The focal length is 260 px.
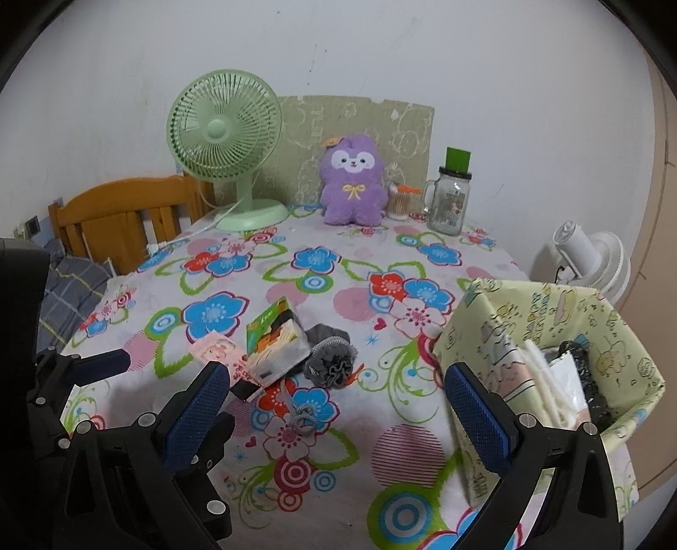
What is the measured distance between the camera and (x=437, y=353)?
22.2 centimetres

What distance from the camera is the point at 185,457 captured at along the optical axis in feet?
0.200

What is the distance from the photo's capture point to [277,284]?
33.7cm

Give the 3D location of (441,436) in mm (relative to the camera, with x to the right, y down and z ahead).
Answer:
(84, 117, 172)

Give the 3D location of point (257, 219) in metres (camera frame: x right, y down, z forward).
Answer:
(-0.159, -0.142, 0.497)

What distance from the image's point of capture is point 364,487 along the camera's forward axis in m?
0.141

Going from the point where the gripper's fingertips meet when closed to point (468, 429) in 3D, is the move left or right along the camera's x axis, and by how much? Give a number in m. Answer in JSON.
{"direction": "right", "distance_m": 0.050}

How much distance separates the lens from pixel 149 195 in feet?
1.911

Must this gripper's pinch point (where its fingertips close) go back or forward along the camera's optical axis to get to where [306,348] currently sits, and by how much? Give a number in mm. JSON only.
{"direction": "forward", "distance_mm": 63}

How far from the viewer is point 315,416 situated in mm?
190

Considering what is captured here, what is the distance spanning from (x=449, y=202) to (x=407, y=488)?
49.3 centimetres

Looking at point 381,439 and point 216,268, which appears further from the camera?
point 216,268

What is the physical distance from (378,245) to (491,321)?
32.2 centimetres

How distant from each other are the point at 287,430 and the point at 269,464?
1.25 inches

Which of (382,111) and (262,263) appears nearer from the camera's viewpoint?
(262,263)

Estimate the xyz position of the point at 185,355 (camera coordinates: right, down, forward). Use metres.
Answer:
(-0.154, 0.067, 0.229)

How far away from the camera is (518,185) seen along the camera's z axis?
1.812ft

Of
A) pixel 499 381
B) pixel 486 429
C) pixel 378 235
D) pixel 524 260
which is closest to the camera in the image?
pixel 486 429

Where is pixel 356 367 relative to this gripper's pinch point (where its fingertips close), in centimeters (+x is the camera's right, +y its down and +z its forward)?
(1.7, 3.5, 10.3)

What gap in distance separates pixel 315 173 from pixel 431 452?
610mm

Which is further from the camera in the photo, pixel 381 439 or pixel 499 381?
pixel 381 439

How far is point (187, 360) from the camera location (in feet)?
0.737

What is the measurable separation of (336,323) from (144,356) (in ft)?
0.721

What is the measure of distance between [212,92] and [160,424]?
0.469m

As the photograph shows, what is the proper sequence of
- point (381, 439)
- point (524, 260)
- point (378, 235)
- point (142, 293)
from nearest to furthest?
point (381, 439)
point (142, 293)
point (378, 235)
point (524, 260)

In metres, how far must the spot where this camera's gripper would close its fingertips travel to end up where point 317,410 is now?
0.091

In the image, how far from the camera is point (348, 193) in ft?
1.601
